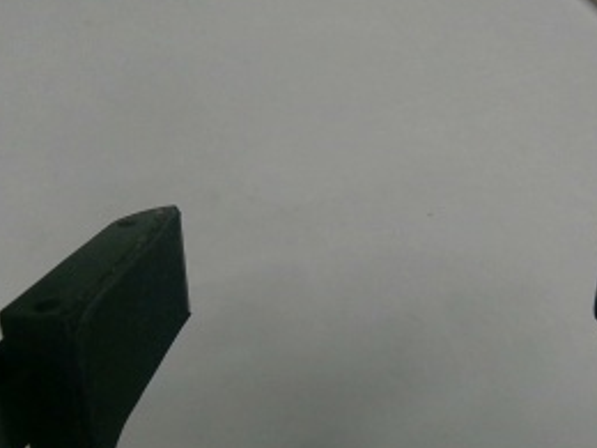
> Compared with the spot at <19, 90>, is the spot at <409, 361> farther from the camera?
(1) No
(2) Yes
1
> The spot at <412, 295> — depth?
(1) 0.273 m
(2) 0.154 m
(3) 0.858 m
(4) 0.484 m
2
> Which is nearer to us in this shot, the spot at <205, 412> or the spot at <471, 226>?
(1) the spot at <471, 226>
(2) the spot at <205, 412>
2
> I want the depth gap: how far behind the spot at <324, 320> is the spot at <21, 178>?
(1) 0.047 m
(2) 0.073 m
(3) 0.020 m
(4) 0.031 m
4
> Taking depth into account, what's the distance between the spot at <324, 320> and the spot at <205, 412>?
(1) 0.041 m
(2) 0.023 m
1
